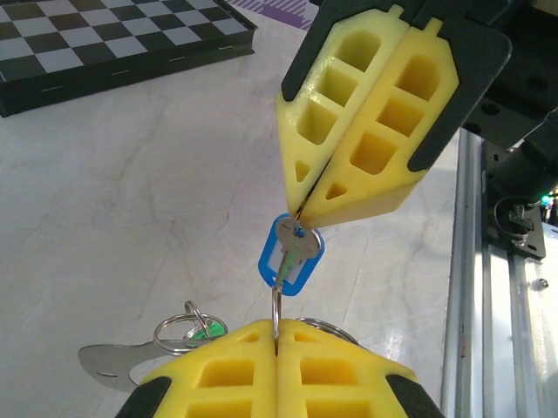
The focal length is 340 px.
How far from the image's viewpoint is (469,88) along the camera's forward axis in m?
0.088

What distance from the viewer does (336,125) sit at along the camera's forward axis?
9.9 centimetres

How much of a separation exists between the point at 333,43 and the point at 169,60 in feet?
1.390

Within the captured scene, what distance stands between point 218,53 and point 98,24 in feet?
0.531

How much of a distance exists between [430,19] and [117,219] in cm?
31.2

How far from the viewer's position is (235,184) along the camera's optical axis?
38.0 cm

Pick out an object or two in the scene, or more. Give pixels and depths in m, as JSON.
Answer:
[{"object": "blue key", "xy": [291, 254], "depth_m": 0.121}]

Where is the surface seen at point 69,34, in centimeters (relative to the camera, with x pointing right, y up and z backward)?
(-25.8, 22.1, -42.6)

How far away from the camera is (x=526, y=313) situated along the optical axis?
343 millimetres

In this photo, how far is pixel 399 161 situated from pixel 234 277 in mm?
243

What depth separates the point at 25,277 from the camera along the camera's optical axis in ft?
0.923

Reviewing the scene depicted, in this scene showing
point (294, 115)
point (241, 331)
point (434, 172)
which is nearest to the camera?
point (241, 331)

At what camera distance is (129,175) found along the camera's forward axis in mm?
363

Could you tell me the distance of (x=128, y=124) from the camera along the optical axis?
15.99 inches

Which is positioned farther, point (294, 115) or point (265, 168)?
point (265, 168)

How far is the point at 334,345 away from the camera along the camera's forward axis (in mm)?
75

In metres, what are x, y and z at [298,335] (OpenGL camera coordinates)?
(0.006, -0.030, -0.082)

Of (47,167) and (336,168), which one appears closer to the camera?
(336,168)
